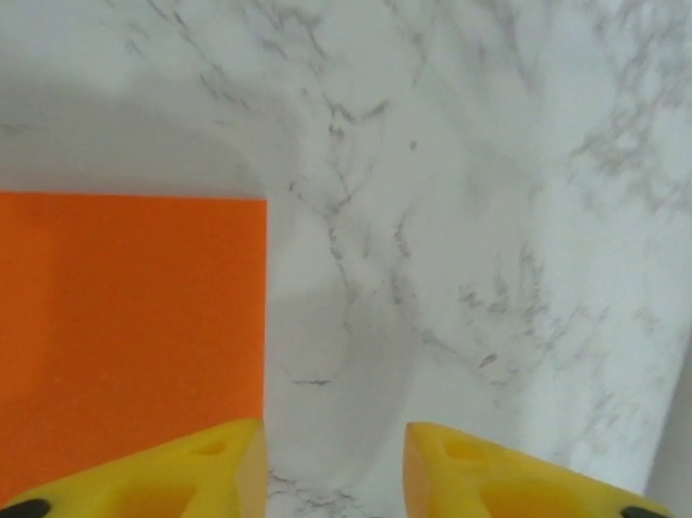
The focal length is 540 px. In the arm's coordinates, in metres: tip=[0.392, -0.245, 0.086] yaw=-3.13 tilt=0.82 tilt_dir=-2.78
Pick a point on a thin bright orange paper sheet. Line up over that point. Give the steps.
Thin bright orange paper sheet: at (75, 331)
Spot straight below the gripper: (150, 343)
Error right in the image: about -0.018 m
Error up in the image: about 0.008 m
Image right, in the arm's axes = (cos(yaw), sin(yaw)) = (cos(-3.13), sin(-3.13)) = (-1.000, -0.012)
Image up, in the arm's axes = (-sin(yaw), cos(yaw)) = (0.012, -1.000)
Move = error right * image right + error up * image up = -0.018 * (-1.000, -0.012) + 0.008 * (0.012, -1.000) = (0.018, -0.008) m
New position = tip + move = (0.392, -0.245) + (0.018, -0.008) = (0.410, -0.253) m
Distance to move = sqrt(0.018^2 + (-0.008)^2) = 0.01970 m
Already lined up (within 0.02 m)? 0.01970 < 0.02, so yes
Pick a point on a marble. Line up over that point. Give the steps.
Marble: at (491, 141)
Spot straight below the gripper: (150, 343)
Error right in the image: about 0.164 m
Error up in the image: about 0.051 m
Image right, in the arm's axes = (cos(yaw), sin(yaw)) = (cos(-3.13), sin(-3.13)) = (-1.000, -0.012)
Image up, in the arm's axes = (-sin(yaw), cos(yaw)) = (0.012, -1.000)
Move = error right * image right + error up * image up = 0.164 * (-1.000, -0.012) + 0.051 * (0.012, -1.000) = (-0.163, -0.053) m
New position = tip + move = (0.392, -0.245) + (-0.163, -0.053) = (0.229, -0.298) m
Distance to move = sqrt((-0.163)^2 + (-0.053)^2) = 0.171 m
Already lined up (within 0.02 m)? 0.171 >= 0.02, so no
